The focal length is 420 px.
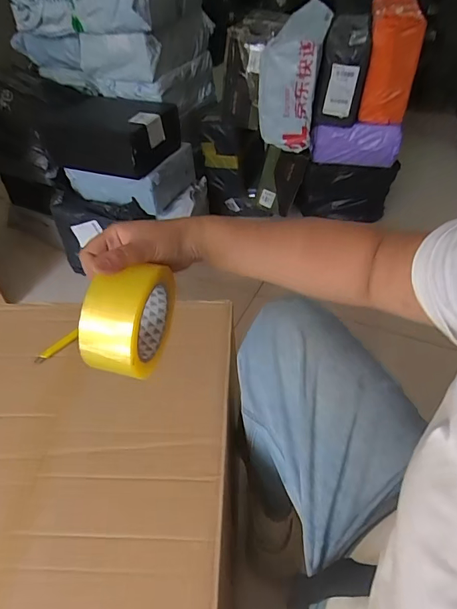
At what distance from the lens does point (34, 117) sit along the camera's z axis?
133.1 cm

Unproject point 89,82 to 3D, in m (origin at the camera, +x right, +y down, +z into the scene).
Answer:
(-0.466, -0.741, 1.426)

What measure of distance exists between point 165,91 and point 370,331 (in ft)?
3.48

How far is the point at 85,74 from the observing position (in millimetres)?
1416

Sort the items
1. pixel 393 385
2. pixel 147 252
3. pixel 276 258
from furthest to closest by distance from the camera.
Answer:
pixel 393 385 > pixel 276 258 > pixel 147 252

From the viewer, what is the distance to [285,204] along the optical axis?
1.54 m

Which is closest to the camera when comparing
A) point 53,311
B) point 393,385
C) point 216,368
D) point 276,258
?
point 276,258

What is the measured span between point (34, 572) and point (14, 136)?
1.30 m

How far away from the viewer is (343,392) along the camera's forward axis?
0.49 m

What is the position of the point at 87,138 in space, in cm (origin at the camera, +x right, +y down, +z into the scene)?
(-40.5, -47.6, 121.8)

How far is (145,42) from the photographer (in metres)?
1.21

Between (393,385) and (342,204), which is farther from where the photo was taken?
(342,204)

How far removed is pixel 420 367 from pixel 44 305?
70.2 cm

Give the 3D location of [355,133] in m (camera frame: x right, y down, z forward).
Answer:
(0.392, -0.527, 1.318)

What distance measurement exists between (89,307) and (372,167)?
1.27m

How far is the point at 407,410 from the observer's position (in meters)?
0.49

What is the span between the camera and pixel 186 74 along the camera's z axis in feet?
4.86

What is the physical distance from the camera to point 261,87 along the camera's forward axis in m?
1.24

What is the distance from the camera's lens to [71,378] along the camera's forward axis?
2.274ft

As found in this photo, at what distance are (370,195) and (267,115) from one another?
1.606 ft

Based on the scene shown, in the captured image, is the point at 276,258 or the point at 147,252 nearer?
the point at 147,252

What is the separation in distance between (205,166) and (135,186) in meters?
0.34

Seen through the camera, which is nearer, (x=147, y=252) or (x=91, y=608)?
(x=147, y=252)
